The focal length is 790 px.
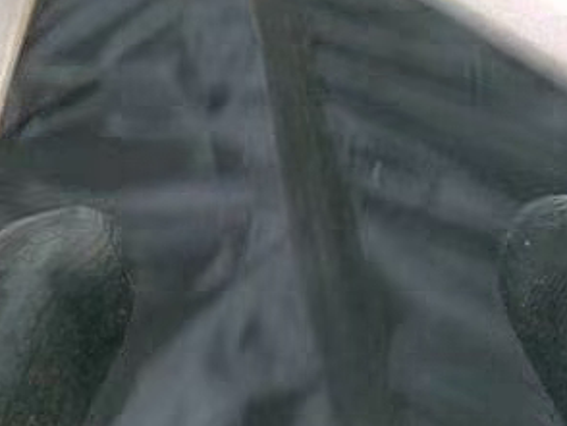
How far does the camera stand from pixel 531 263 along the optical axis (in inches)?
3.77

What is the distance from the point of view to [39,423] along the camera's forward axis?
69 mm

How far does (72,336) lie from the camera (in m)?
0.08

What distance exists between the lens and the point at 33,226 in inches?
3.48

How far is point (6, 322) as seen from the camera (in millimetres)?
68
